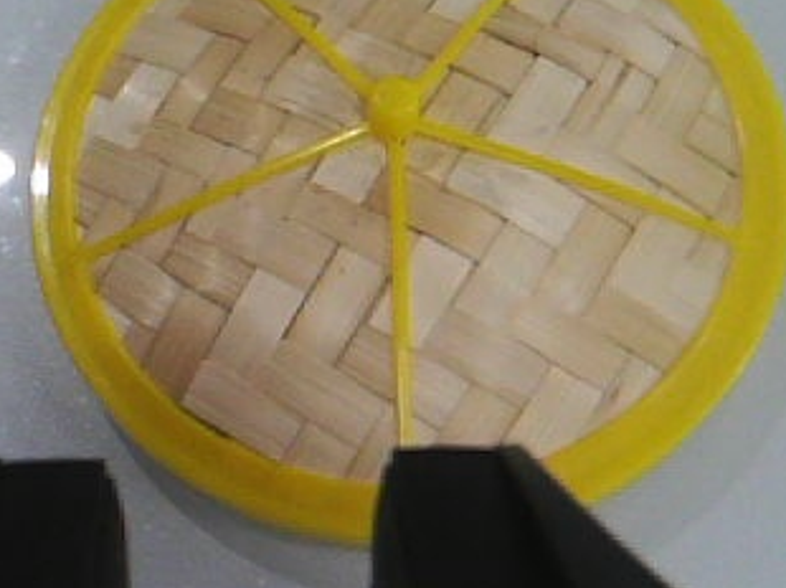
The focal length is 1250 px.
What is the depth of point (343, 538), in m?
0.324
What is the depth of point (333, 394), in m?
0.329
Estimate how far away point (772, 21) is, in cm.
39.7
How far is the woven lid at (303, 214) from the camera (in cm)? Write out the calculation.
Actual size ≈ 21.6 cm
Opposite edges: (40, 263), (778, 126)
Size in pixels = √((778 − 40)² + (263 − 126)²) = 751 px
Distance = focal length × actual size / size in pixels = 1250 × 21.6 / 751 = 36.0 cm
